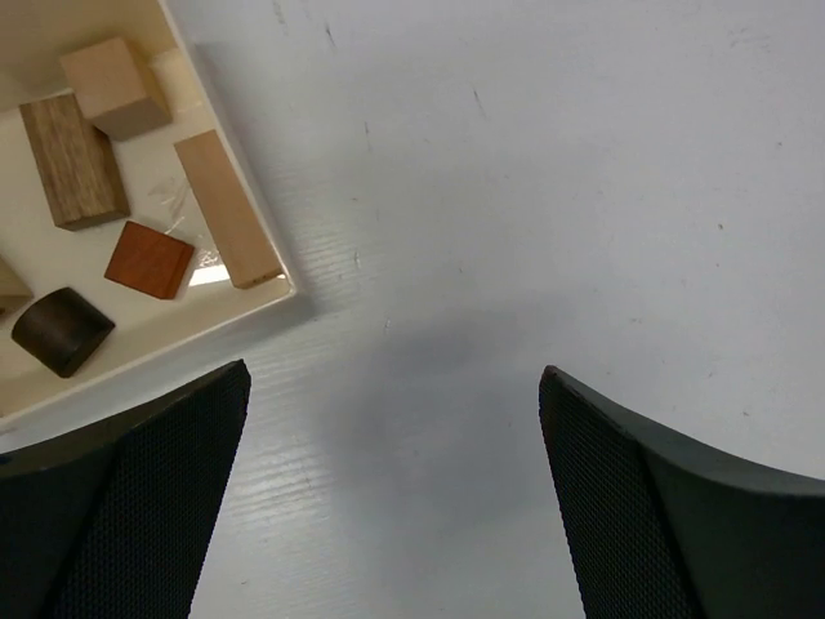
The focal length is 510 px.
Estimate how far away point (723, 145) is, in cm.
29.6
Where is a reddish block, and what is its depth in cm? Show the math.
Position in the image: (150, 258)
Edge pixels: (142, 292), (165, 234)
Apparent size = sqrt((165 - 142)**2 + (292 - 234)**2) = 62 px
Real size ~ 3.0 cm
Distance from the camera = focal length * real size / apparent size = 510 * 3.0 / 62 = 24.7 cm
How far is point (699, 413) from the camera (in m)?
0.294
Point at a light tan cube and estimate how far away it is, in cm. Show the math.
Position in the image: (114, 85)
Edge pixels: (78, 106), (154, 73)
Apparent size = sqrt((154 - 78)**2 + (106 - 73)**2) = 83 px
Real size ~ 4.0 cm
Distance from the camera = focal length * real size / apparent size = 510 * 4.0 / 83 = 24.6 cm
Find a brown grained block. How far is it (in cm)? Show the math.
Position in the image: (74, 159)
Edge pixels: (55, 95), (95, 225)
Apparent size = sqrt((95 - 55)**2 + (225 - 95)**2) = 136 px
Real size ~ 6.1 cm
Distance from the camera = focal length * real size / apparent size = 510 * 6.1 / 136 = 22.9 cm
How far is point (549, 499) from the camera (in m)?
0.283
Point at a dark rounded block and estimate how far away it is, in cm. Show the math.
Position in the image: (62, 330)
Edge pixels: (37, 357), (85, 300)
Apparent size = sqrt((85 - 37)**2 + (357 - 300)**2) = 75 px
Real size ~ 3.3 cm
Distance from the camera = focal length * real size / apparent size = 510 * 3.3 / 75 = 22.4 cm
